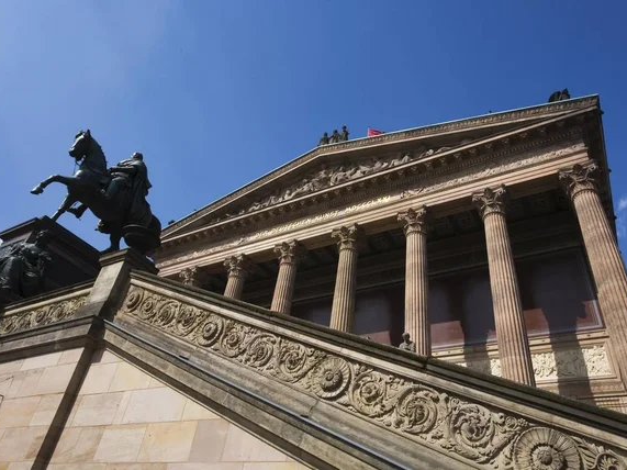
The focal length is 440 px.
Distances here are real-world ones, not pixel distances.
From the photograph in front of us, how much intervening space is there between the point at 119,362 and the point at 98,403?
568 millimetres

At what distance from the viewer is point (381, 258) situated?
2481 cm

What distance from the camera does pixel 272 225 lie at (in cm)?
2419

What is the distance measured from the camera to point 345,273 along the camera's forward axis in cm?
1925

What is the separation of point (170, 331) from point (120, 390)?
3.48 feet

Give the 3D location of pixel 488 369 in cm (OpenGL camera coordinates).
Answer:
(719, -554, -1797)

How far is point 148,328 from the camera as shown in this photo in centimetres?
652

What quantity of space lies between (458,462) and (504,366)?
11076mm

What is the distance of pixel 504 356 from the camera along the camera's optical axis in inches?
541

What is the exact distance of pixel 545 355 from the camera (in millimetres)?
16952

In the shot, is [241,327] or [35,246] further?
[35,246]

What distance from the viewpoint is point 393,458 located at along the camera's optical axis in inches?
146

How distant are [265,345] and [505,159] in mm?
16273

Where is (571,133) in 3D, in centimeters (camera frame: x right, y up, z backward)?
(1019, 401, -1719)

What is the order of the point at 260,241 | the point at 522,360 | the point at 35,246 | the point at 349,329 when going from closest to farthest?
the point at 35,246 < the point at 522,360 < the point at 349,329 < the point at 260,241

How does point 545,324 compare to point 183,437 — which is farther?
point 545,324

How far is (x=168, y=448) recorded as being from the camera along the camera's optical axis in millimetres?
4647

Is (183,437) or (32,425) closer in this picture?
(183,437)

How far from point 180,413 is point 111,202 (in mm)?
5187

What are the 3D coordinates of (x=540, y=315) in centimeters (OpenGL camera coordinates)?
(960, -341, -1840)

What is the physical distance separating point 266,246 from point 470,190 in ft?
35.4

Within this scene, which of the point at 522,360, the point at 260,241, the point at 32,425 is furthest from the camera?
the point at 260,241

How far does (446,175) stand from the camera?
1968 cm
